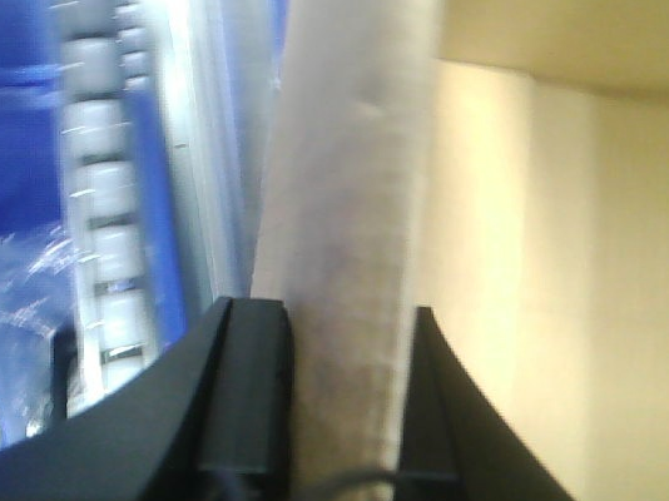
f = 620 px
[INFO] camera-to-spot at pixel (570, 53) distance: 30.2 cm
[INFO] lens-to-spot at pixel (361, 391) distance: 8.5 cm
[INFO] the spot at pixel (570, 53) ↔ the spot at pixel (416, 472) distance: 28.0 cm
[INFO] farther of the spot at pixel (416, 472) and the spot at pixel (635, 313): The spot at pixel (635, 313)
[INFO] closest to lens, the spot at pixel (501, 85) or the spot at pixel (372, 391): The spot at pixel (372, 391)
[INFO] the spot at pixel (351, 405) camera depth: 8.5 cm
